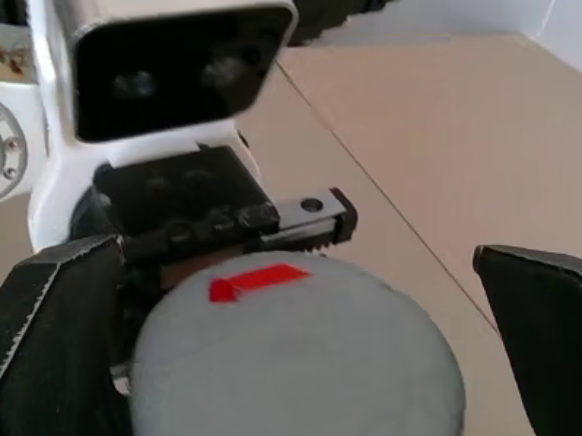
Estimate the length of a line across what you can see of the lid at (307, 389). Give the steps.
Actual size ≈ 5.0 cm
Opposite edges: (137, 339), (462, 435)
Size in pixels = √((462 - 137)² + (435 - 339)²) = 339 px
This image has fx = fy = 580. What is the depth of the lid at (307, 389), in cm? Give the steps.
Distance = focal length × actual size / size in pixels = 580 × 5.0 / 339 = 8.6 cm
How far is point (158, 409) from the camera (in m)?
0.080
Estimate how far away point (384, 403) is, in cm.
8.1
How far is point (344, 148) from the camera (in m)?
0.546
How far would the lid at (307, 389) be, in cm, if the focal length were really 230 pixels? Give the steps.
Distance = focal length × actual size / size in pixels = 230 × 5.0 / 339 = 3.4 cm
